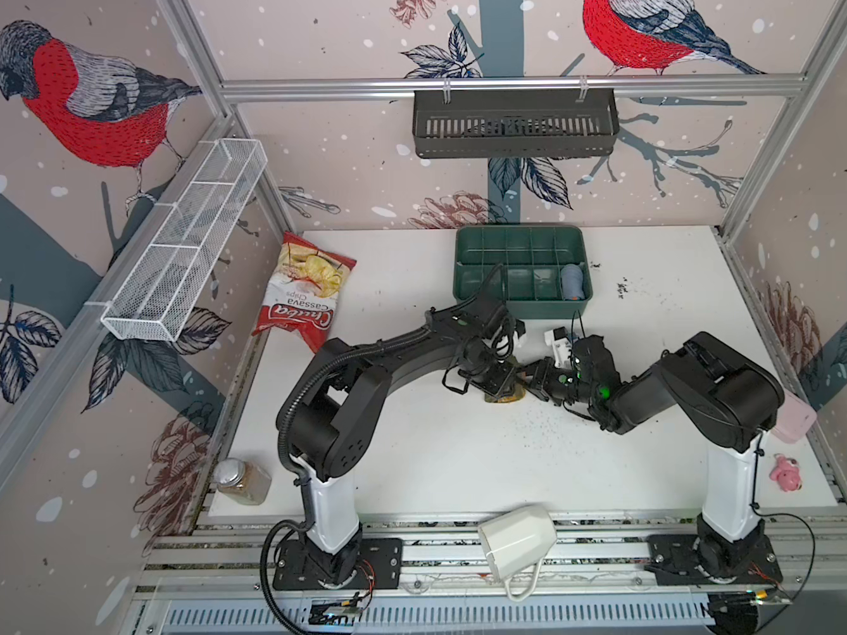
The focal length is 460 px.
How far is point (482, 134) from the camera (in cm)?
106.1
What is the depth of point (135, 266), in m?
0.689
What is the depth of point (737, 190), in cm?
117.2
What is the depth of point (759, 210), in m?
1.156
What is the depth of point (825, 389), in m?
0.917
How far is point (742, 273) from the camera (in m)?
1.195
